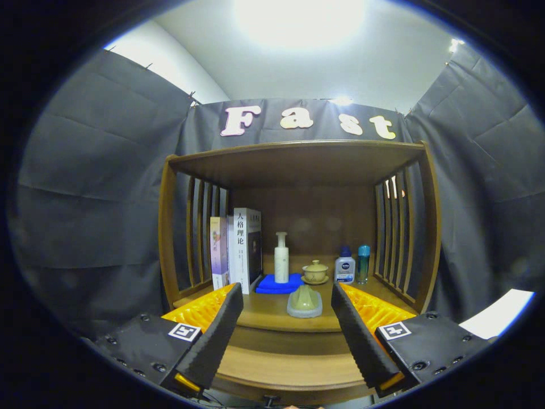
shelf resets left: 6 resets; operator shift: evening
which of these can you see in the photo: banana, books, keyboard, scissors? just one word books
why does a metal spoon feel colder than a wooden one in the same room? metal conducts heat away from your hand faster than wood does.
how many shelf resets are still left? 6 resets
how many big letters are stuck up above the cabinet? four letters
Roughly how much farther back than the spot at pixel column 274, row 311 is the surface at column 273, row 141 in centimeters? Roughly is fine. 73 cm
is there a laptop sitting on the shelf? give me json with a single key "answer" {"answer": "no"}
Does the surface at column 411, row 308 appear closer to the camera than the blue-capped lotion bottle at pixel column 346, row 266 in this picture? yes
